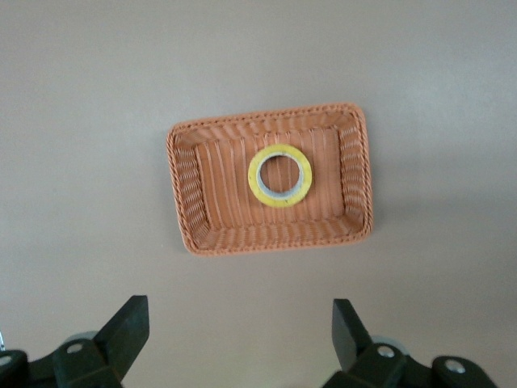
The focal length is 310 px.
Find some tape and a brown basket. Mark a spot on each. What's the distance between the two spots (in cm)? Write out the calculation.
Tape: pixel (271, 198), depth ≈ 56.4 cm
Brown basket: pixel (223, 220), depth ≈ 62.9 cm
Gap in the image plane ≈ 10.5 cm
Depth gap = 62.9 - 56.4 = 6.5 cm
Total distance = √(gap in the image plane² + depth gap²) = √(10.5² + 6.5²) = 12.3 cm
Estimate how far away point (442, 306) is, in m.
0.634
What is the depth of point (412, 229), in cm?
61.2
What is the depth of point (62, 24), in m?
0.583
